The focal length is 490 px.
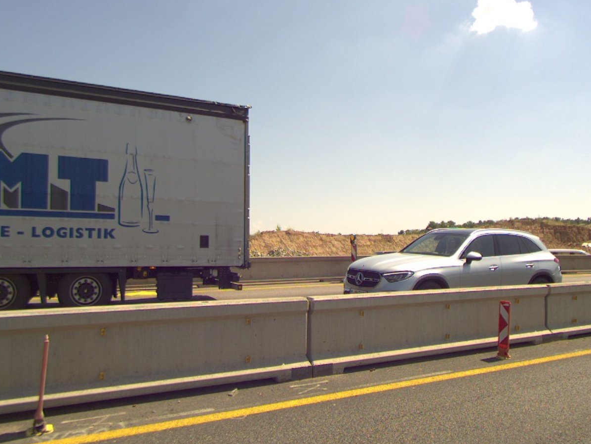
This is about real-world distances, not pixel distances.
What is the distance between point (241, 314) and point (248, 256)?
16.6ft

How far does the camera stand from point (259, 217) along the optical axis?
32.6 ft

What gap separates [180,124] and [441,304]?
5875 mm

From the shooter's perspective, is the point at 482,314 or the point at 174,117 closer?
the point at 482,314

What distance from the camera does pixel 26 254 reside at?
823cm

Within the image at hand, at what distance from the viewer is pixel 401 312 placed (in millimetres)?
5742

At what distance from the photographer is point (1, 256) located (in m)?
8.12

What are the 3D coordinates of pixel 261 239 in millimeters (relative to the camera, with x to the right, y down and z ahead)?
(-678, 337, 9946)

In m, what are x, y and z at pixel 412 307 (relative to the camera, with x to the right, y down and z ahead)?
(1.41, 0.99, 5.82)

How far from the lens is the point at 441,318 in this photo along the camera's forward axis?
6.05m

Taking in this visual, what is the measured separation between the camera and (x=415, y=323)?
19.4 feet

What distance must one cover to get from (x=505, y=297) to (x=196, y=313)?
13.4 feet

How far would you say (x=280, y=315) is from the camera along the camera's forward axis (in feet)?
16.5

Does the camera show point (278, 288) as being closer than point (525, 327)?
No

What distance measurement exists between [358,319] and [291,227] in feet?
205

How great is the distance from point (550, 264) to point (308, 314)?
6561mm

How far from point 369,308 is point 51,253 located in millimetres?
5756

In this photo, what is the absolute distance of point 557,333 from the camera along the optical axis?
275 inches

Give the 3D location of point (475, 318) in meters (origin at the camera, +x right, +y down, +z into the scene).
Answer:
(2.35, 1.21, 6.25)

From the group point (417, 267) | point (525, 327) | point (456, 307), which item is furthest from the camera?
point (417, 267)

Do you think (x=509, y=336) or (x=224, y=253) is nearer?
(x=509, y=336)

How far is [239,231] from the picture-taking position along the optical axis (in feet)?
32.0

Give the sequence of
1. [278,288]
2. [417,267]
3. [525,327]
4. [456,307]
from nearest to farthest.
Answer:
[456,307] < [525,327] < [417,267] < [278,288]
